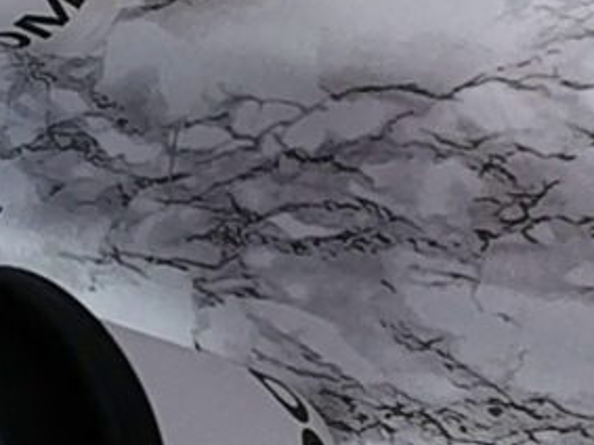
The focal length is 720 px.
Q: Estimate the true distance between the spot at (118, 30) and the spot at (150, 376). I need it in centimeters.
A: They're about 18.6 centimeters apart.
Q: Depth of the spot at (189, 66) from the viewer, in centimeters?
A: It's about 24.3 centimeters away.
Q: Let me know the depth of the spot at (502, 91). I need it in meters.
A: Close to 0.194 meters.
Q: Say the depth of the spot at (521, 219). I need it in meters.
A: That's 0.184 meters.
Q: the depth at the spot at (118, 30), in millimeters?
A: Somewhere near 263 millimeters.
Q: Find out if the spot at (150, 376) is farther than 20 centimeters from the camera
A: No
